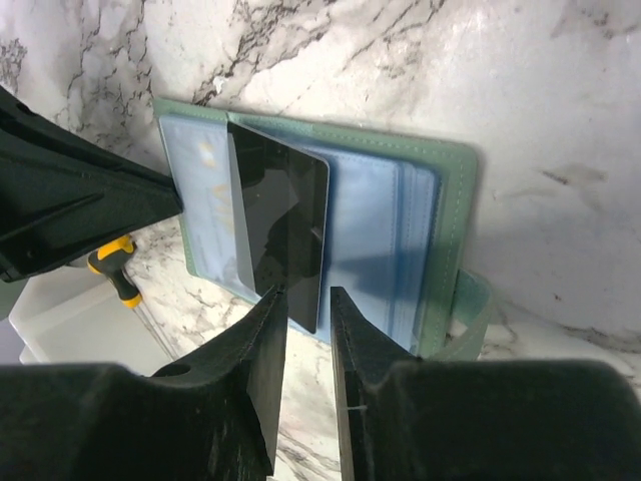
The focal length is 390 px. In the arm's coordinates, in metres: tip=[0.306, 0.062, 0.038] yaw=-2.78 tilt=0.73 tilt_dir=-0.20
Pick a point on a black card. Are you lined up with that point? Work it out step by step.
Black card: at (283, 180)
Where the gripper would land if lowered straight down: (336, 272)
Error right in the image ≈ -0.024 m
Error up in the image ≈ 0.037 m
Image right, in the arm's axes = (cos(yaw), sin(yaw)) = (cos(-2.78), sin(-2.78)) = (-0.935, -0.354)
Image up, in the arm's axes = (-sin(yaw), cos(yaw)) = (0.354, -0.935)
Move = error right · image right + error up · image up = -0.024 · (-0.935, -0.354) + 0.037 · (0.354, -0.935) = (0.036, -0.026) m
Goal = tip + move = (0.306, 0.062) + (0.036, -0.026) = (0.342, 0.036) m
Distance to move = √(0.036² + (-0.026)²) = 0.044 m
Lined up (within 0.02 m)? 0.044 ≥ 0.02, so no
